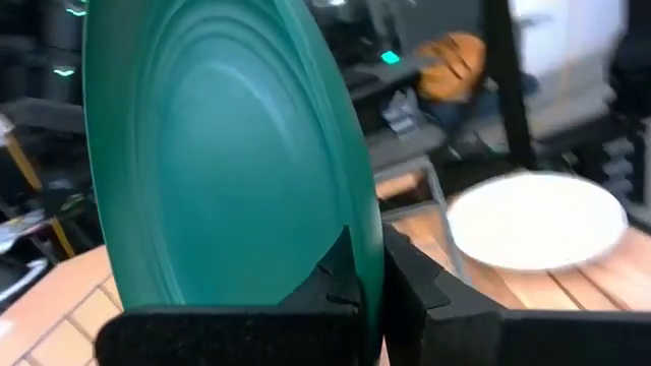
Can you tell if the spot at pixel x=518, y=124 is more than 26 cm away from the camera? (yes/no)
yes
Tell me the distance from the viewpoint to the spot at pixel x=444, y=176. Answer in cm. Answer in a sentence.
The camera's distance to the spot at pixel x=444, y=176 comes out to 70.6 cm.
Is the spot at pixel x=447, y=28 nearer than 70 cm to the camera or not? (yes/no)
no
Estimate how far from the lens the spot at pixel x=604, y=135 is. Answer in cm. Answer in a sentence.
The camera depth at the spot at pixel x=604, y=135 is 63.9 cm.
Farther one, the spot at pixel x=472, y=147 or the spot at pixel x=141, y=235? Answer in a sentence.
Comparing how far the spot at pixel x=472, y=147 and the spot at pixel x=141, y=235 are from the camera, the farther is the spot at pixel x=472, y=147.
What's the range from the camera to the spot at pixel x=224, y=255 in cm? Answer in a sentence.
The range from the camera to the spot at pixel x=224, y=255 is 16.8 cm.
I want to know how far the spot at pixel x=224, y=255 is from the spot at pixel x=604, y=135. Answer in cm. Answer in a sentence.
The direct distance between the spot at pixel x=224, y=255 and the spot at pixel x=604, y=135 works out to 77.2 cm.
